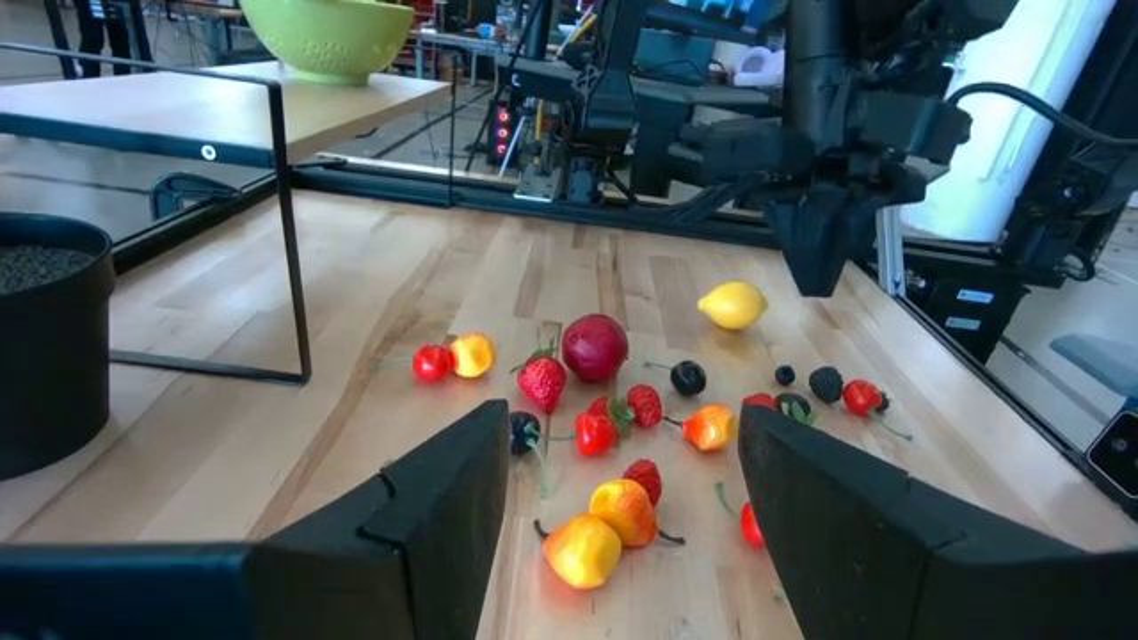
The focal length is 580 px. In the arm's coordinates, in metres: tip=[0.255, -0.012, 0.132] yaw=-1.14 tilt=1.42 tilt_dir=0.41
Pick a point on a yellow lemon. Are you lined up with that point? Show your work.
Yellow lemon: at (733, 306)
Where the gripper would land, going straight down: below the picture
Offset right in the picture ≈ 0.153 m
Offset up in the picture ≈ 0.376 m
Picture right, in the arm's axes = (cos(yaw), sin(yaw)) = (cos(-1.14), sin(-1.14)) = (0.418, -0.909)
Picture up, in the arm's axes = (-sin(yaw), cos(yaw)) = (0.909, 0.418)
Move = offset right × picture right + offset up × picture up = 0.153 × (0.418, -0.909) + 0.376 × (0.909, 0.418) = (0.406, 0.018) m
New position = tip + move = (0.255, -0.012) + (0.406, 0.018) = (0.661, 0.006) m
Distance to move = √(0.406² + 0.018²) = 0.406 m
Lined up (within 0.02 m)? 0.406 ≥ 0.02, so no
